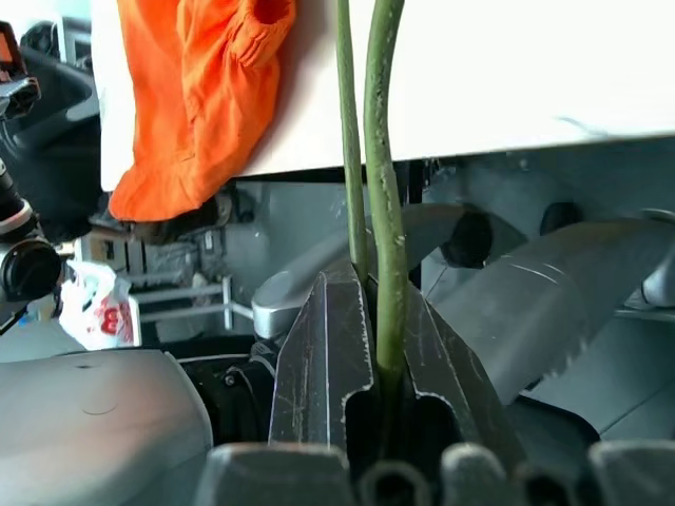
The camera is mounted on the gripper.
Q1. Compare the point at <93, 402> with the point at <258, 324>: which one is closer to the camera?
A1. The point at <93, 402>.

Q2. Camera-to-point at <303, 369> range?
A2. 2.4 in.

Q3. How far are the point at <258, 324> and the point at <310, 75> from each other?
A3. 11.5 in.

